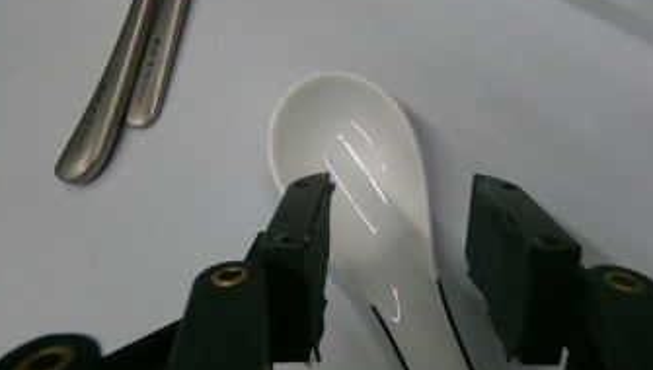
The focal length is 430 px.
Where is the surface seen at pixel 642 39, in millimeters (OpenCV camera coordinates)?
(100, -46, 125)

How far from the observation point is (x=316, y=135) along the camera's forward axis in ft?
0.44

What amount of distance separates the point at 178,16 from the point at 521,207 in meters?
0.16

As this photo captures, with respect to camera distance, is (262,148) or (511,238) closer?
(511,238)

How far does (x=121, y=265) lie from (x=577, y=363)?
0.443 feet

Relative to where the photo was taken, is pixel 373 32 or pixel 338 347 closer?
pixel 338 347

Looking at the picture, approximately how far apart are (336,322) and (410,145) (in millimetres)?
58

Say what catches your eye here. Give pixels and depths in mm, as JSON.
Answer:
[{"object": "white ceramic spoon", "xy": [365, 166], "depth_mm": 134}]

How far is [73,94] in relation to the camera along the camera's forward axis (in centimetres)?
18.1

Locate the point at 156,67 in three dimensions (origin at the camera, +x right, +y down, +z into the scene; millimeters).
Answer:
(-66, -46, 170)

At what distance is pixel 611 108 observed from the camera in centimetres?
12.0

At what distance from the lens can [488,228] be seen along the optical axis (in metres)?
0.08

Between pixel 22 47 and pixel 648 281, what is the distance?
246mm

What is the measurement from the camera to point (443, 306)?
4.50 inches

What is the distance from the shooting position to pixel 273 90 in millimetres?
155

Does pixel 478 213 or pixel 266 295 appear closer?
pixel 266 295

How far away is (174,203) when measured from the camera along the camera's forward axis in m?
0.15

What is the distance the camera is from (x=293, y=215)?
0.268 ft
